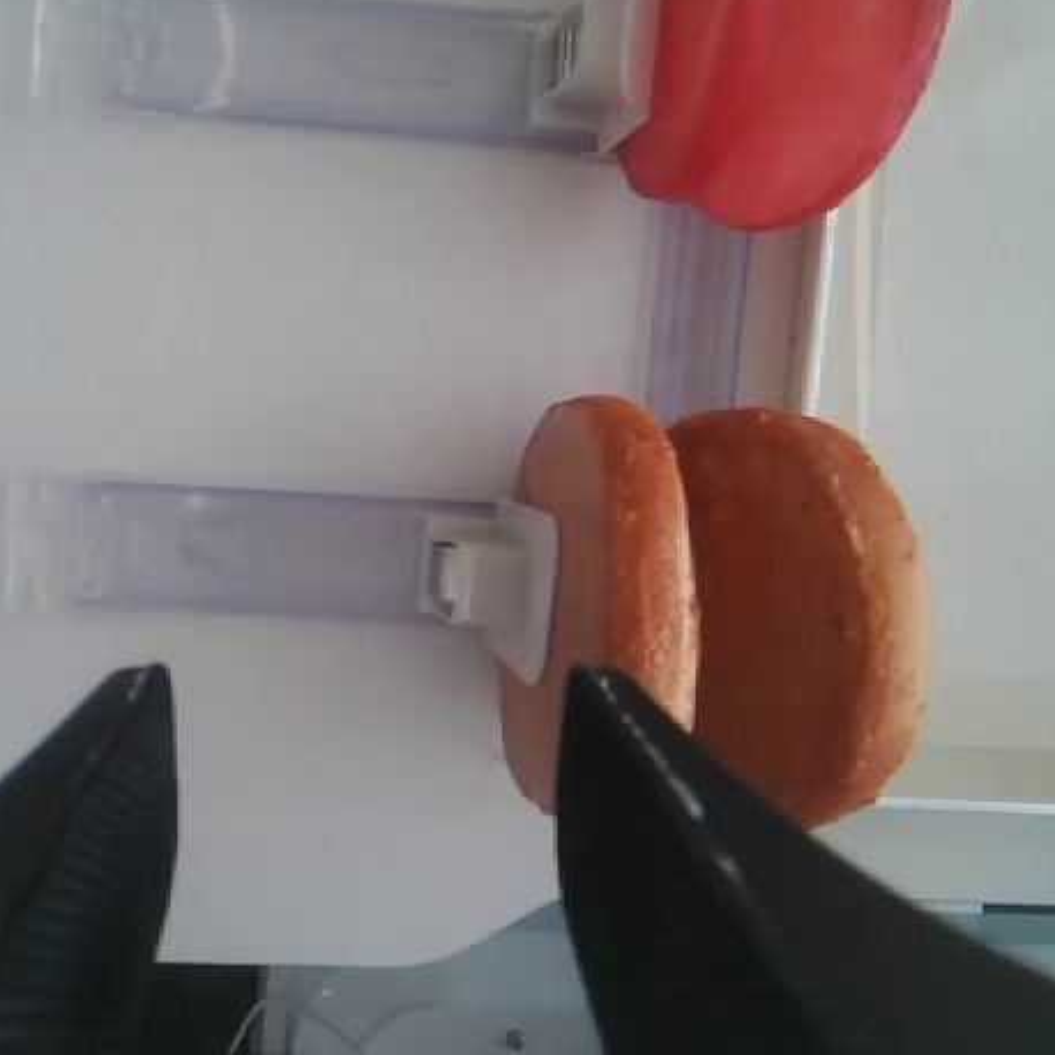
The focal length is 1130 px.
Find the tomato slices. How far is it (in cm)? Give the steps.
Pixel: (786, 65)
Opposite edges: (652, 47), (918, 105)
Size in the image = √((918 - 652)² + (105 - 47)²) = 272 px
Actual size ≈ 5.6 cm
Depth = focal length × actual size / size in the image = 1130 × 5.6 / 272 = 23.3 cm
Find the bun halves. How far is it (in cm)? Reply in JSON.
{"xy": [752, 620], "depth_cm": 24.1}
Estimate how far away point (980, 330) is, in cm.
31.7
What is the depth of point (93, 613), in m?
0.296
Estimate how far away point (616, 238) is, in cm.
30.4
